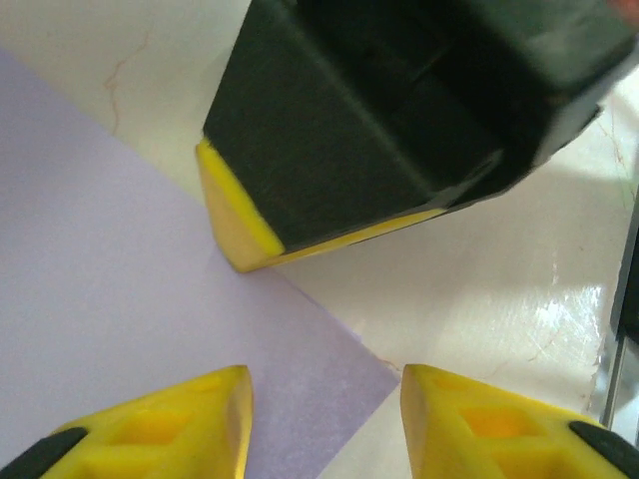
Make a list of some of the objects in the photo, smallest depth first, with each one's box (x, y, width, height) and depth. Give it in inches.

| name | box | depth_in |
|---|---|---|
| black yellow plastic block | [198, 0, 438, 270] | 3.0 |
| purple paper sheet | [0, 50, 397, 429] | 4.9 |

